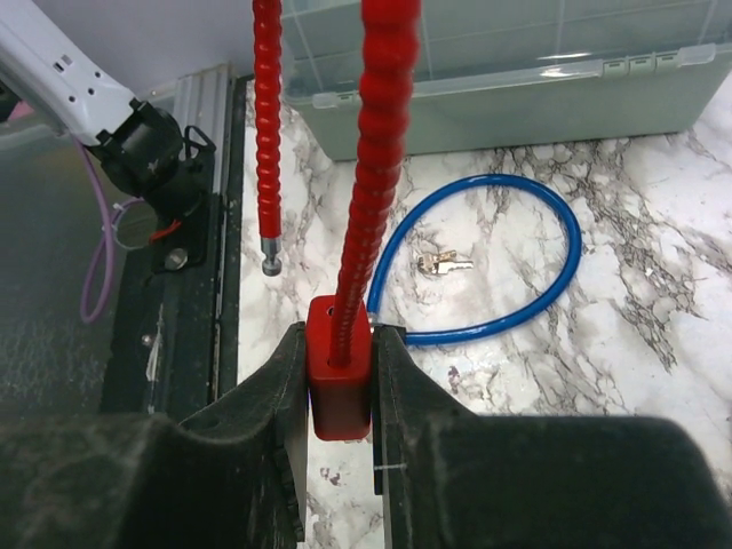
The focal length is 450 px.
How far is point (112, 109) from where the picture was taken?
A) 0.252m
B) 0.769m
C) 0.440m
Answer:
C
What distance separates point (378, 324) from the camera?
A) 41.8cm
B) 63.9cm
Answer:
A
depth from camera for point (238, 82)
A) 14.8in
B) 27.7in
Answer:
B
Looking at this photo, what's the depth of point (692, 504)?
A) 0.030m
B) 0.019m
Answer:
A
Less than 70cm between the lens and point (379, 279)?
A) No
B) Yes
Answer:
B
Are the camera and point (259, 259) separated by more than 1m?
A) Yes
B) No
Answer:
B
